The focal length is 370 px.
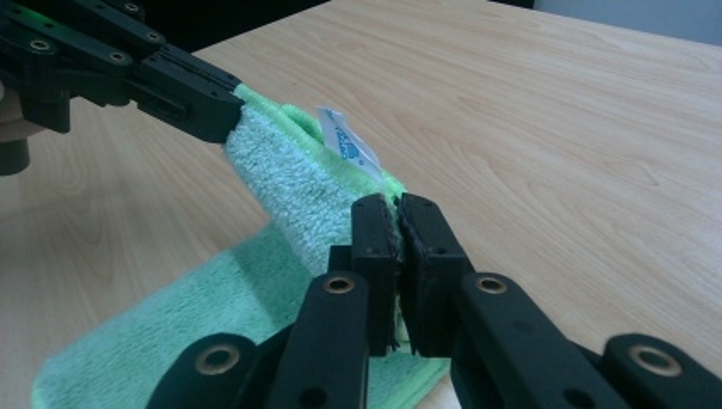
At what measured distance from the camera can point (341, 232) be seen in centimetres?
9.9

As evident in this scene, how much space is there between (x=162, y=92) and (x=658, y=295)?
23.7 centimetres

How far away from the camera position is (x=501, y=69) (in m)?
0.344

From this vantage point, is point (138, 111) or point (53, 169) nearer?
point (53, 169)

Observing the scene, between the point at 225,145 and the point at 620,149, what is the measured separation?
25.2cm

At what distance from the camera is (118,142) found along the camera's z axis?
0.331 meters

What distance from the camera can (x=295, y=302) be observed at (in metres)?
0.191

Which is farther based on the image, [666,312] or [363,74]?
[363,74]

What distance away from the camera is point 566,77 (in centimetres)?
32.1

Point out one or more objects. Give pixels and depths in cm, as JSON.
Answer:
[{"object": "small white tag", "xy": [348, 144], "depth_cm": 11.9}]

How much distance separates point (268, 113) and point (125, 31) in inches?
2.62

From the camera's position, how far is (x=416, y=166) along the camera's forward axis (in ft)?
0.855

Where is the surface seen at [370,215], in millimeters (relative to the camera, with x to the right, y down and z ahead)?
(3, 3, 91)

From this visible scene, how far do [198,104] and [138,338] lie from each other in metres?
0.124

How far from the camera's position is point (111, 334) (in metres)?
0.189

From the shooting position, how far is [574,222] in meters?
0.210

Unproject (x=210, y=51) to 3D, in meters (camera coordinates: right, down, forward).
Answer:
(-0.186, -0.191, 0.457)

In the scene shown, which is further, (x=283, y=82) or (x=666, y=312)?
(x=283, y=82)
